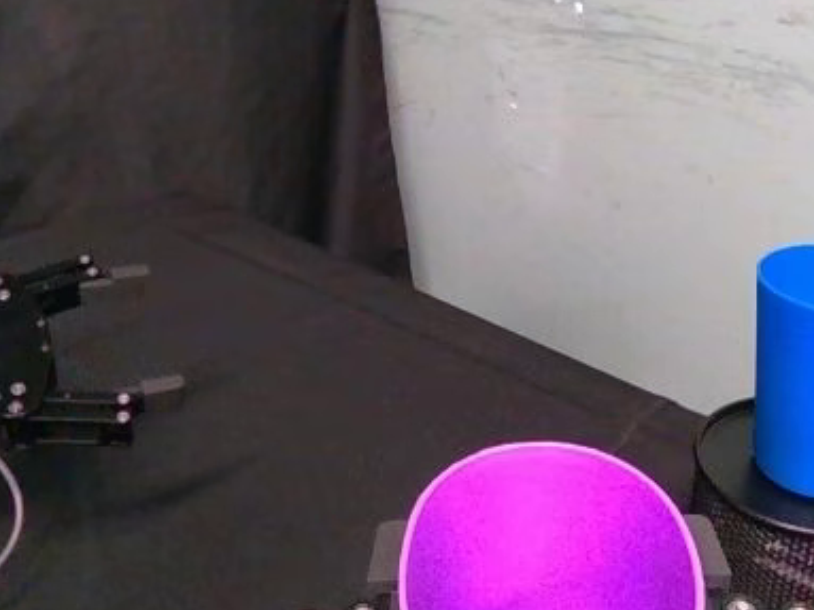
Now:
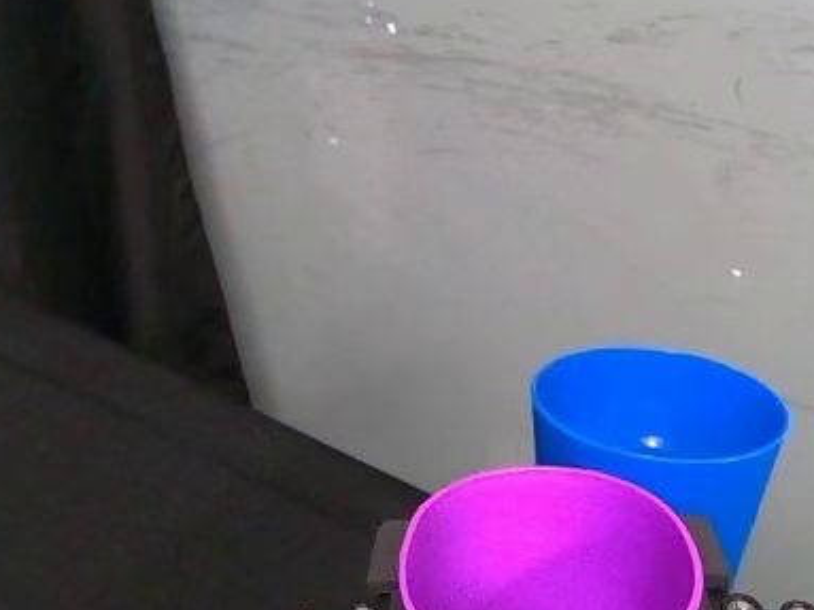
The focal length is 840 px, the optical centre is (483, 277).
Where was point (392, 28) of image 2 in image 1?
[579, 7]
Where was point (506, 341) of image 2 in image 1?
[659, 287]
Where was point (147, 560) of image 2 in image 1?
[411, 408]
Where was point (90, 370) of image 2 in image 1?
[332, 277]
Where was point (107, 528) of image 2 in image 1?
[375, 385]
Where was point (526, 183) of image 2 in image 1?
[691, 146]
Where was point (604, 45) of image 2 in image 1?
[775, 27]
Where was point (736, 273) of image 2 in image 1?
out of view
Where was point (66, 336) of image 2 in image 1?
[307, 252]
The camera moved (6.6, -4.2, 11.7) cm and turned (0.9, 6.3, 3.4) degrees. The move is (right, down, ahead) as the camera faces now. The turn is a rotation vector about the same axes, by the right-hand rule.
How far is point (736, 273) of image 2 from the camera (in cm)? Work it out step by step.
Same point in image 1: out of view, so can't triangulate
Estimated depth ≈ 59.4 cm
